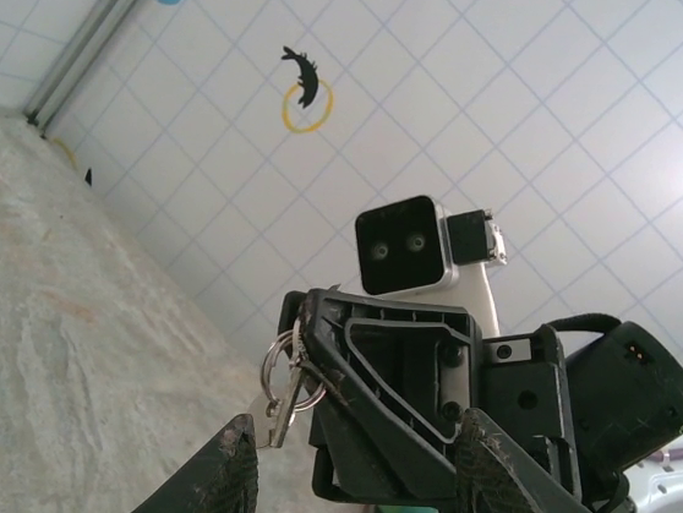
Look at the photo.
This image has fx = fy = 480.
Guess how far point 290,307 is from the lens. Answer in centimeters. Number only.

13.0

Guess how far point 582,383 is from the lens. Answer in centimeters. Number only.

22.4

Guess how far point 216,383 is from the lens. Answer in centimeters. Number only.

57.9

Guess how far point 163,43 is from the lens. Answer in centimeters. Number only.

70.5

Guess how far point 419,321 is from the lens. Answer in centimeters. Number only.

15.8

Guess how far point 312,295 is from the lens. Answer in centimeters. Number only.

12.7

